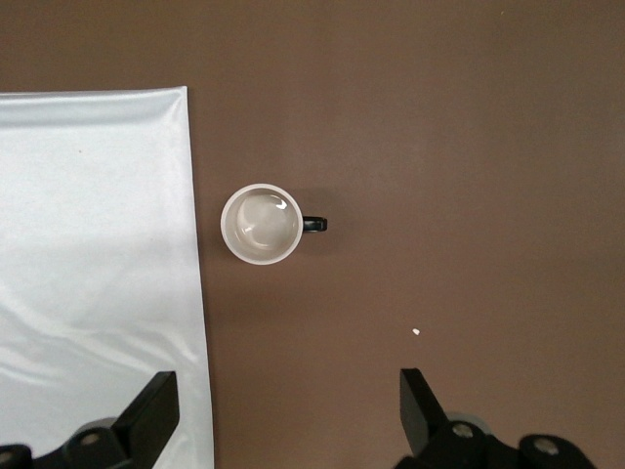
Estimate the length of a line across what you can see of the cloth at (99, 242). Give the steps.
Real span ~ 45.5 cm
Edge pixels: (94, 92), (105, 417)
Span in the image = sqrt((105 - 94)**2 + (417 - 92)**2) = 325 px
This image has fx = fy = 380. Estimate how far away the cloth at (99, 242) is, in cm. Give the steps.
Depth = focal length * real span / span in the image = 380 * 45.5 / 325 = 53.2 cm
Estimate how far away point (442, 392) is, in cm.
55.9
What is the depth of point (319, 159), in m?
0.519
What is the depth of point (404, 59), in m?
0.508
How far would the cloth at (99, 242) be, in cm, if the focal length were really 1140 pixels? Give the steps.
Depth = focal length * real span / span in the image = 1140 * 45.5 / 325 = 159.6 cm
